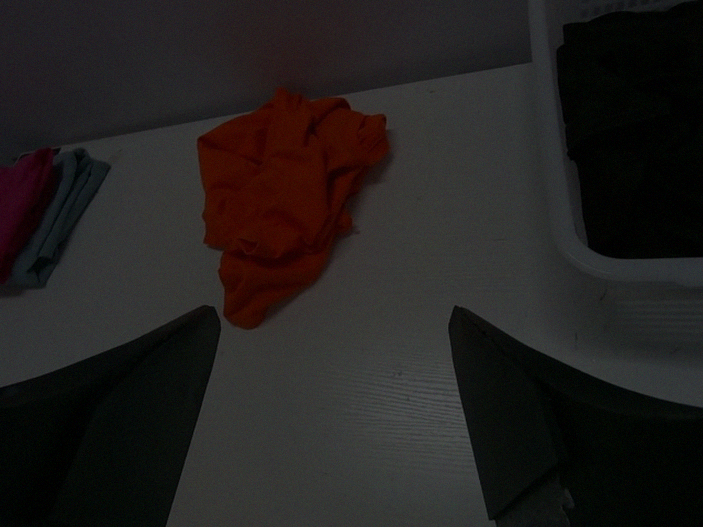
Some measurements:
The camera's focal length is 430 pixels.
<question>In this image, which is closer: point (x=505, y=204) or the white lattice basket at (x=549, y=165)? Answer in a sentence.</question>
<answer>The nearer to the camera, of point (x=505, y=204) and the white lattice basket at (x=549, y=165), is the white lattice basket at (x=549, y=165).</answer>
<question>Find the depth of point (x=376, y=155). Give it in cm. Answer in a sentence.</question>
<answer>Seen from the camera, point (x=376, y=155) lies at a depth of 46.5 cm.</answer>
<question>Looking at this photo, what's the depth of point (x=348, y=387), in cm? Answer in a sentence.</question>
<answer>The distance between the lens and point (x=348, y=387) is 37.8 cm.</answer>
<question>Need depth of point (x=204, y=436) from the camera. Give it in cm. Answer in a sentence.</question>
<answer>From the viewpoint of this photo, point (x=204, y=436) is 40.3 cm away.</answer>
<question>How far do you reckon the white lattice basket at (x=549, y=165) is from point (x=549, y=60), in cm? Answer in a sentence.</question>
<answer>The straight-line distance between the white lattice basket at (x=549, y=165) and point (x=549, y=60) is 10.5 cm.</answer>
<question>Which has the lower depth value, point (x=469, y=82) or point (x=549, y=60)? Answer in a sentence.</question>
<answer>Of point (x=469, y=82) and point (x=549, y=60), the one in front from the camera's view is point (x=549, y=60).</answer>
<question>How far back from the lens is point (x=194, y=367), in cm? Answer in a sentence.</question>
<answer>Point (x=194, y=367) lies at roughly 12.8 cm from the camera.</answer>
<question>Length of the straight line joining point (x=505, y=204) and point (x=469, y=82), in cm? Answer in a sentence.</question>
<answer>The segment joining point (x=505, y=204) and point (x=469, y=82) has a length of 18.0 cm.</answer>
